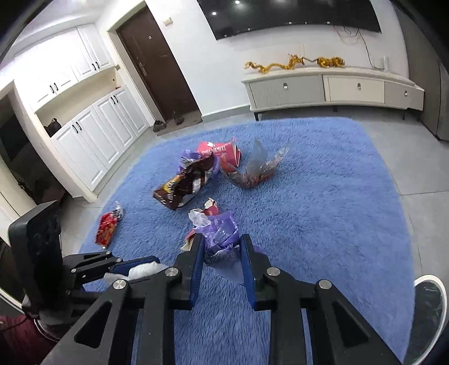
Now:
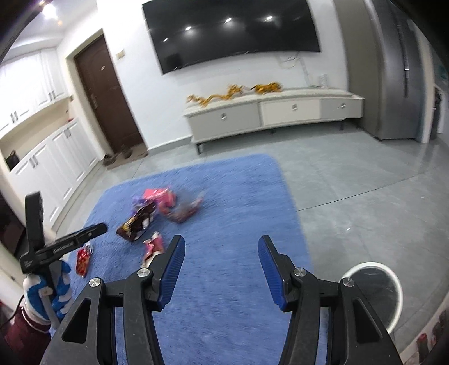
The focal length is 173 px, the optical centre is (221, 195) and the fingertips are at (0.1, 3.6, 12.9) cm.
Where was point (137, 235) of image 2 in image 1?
[183, 200]
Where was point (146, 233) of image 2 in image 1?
[195, 198]
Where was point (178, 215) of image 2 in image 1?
[245, 178]
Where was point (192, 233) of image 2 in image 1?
[266, 205]
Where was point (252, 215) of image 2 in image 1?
[350, 191]
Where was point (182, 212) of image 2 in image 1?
[251, 174]
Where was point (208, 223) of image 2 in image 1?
[288, 194]
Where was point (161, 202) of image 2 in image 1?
[222, 156]
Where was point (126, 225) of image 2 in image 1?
[168, 185]
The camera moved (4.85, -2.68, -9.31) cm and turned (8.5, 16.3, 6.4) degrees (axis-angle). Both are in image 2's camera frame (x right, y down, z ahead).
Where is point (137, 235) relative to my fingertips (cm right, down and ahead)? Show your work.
Same point in image 1: (183, 200)
Lens distortion: too large to triangulate
Depth: about 31.0 cm
Right of the camera: about -16.7 cm
Down from the camera: about 7.9 cm
Offset = (right, down, depth) - fingertips = (-16.7, 7.9, 31.0) - (0.1, 3.6, 12.9) = (-16.8, 4.3, 18.1) cm
Between the fingers? no
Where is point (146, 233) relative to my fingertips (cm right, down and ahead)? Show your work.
Same point in image 1: (195, 198)
Lens distortion: small
With the camera's turn undone = (195, 198) rotated by (-8.5, -16.3, -6.4) degrees = (142, 232)
Shift in x = 142 - 146 = -4 px, too small to triangulate
Depth: about 32.4 cm
Right of the camera: about -15.5 cm
Down from the camera: about 7.7 cm
Offset = (right, down, depth) - fingertips = (-15.5, 7.7, 32.4) - (0.1, 3.6, 12.9) = (-15.6, 4.1, 19.5) cm
Between the fingers? no
